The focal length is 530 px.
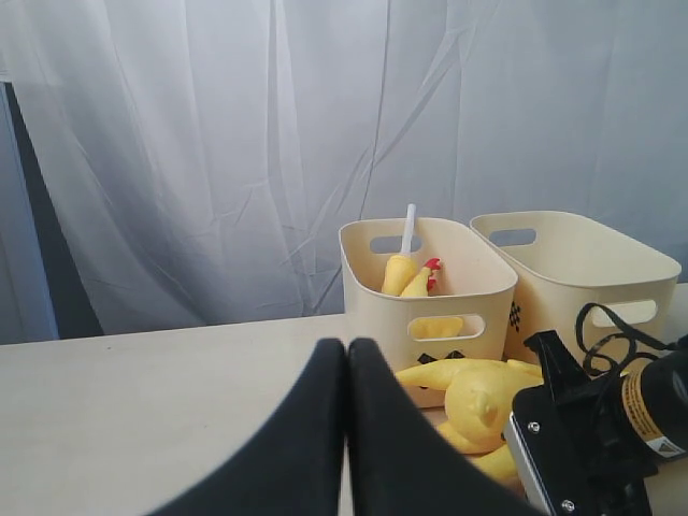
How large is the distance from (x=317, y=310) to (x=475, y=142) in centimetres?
40.1

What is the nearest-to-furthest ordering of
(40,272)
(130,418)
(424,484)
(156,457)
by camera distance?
(424,484)
(156,457)
(130,418)
(40,272)

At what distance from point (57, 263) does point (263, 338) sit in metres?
0.503

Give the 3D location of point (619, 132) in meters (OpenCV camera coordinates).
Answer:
(0.475, -0.174, 0.919)

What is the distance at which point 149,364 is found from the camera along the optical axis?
66.9cm

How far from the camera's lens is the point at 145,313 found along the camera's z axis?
3.409ft

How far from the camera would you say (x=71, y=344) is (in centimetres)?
71.6

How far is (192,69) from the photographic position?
0.783 meters

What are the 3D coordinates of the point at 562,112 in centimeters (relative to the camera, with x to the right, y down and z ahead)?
(36.6, -20.3, 89.1)

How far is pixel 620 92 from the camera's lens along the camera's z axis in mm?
895

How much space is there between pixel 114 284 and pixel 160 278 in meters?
0.092

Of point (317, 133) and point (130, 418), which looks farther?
point (317, 133)

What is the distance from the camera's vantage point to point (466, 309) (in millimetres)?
528

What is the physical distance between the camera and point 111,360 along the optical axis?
0.680 metres

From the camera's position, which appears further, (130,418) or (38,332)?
(38,332)

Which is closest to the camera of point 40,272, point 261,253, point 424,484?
point 424,484

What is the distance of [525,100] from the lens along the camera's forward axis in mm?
871

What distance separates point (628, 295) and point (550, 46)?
1.517 feet

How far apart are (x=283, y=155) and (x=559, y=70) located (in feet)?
1.533

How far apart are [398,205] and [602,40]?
41.8cm

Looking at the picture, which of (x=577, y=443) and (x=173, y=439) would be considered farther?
(x=173, y=439)

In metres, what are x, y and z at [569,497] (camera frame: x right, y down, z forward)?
(0.128, 0.149, 0.303)

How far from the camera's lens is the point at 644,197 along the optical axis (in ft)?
3.190
